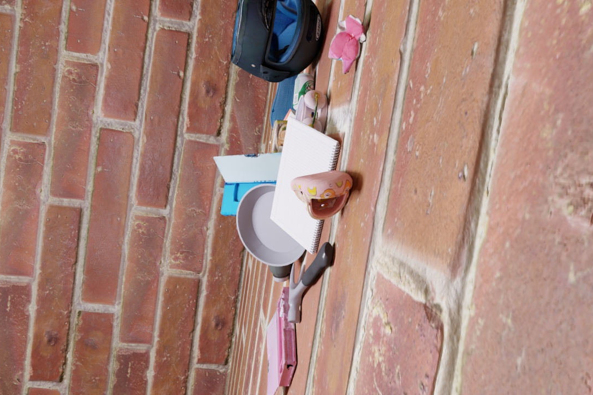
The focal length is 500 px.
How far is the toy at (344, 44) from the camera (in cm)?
91.0
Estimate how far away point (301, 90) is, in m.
1.351
